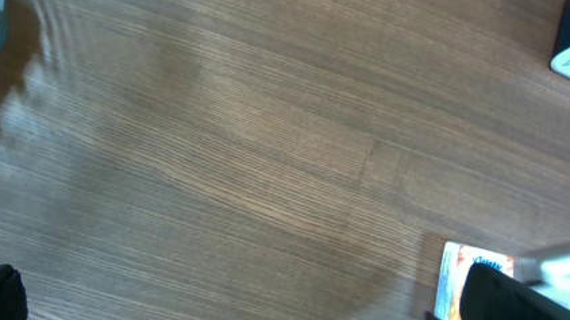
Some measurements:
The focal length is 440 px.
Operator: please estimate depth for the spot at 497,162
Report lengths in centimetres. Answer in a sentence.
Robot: The depth at the spot at 497,162 is 42.0 centimeters.
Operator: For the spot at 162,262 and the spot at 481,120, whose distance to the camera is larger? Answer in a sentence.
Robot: From the camera's viewpoint, the farther of the spot at 162,262 and the spot at 481,120 is the spot at 481,120.
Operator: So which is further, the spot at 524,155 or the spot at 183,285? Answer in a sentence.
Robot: When the spot at 524,155 and the spot at 183,285 are compared by camera distance, the farther is the spot at 524,155.
